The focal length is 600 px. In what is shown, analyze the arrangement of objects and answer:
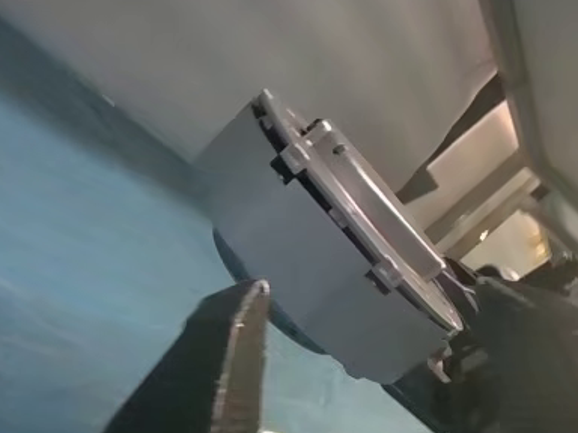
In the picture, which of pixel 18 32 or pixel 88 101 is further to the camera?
pixel 88 101

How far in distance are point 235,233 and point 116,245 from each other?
25.8 cm

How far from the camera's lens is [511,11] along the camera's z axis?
0.52 meters

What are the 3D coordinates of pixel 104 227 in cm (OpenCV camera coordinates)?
(-12.2, 0.8, 39.9)

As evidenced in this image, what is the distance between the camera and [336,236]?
14.5 cm

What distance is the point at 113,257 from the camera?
0.37 m

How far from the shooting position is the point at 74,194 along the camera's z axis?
400 mm

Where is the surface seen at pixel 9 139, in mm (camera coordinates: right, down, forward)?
(-177, -49, 385)

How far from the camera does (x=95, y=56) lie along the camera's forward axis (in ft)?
1.94

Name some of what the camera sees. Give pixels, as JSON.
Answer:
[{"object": "silver motor housing", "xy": [307, 262]}]

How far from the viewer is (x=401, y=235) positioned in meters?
0.17

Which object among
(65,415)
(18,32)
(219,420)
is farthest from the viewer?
(18,32)

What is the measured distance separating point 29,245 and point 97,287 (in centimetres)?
4.2

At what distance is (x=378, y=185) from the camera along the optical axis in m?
0.17

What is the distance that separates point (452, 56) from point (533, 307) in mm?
823

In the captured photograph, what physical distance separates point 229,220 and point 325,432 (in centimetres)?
32.3

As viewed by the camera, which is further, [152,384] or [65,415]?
[65,415]

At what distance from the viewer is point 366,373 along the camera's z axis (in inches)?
6.29
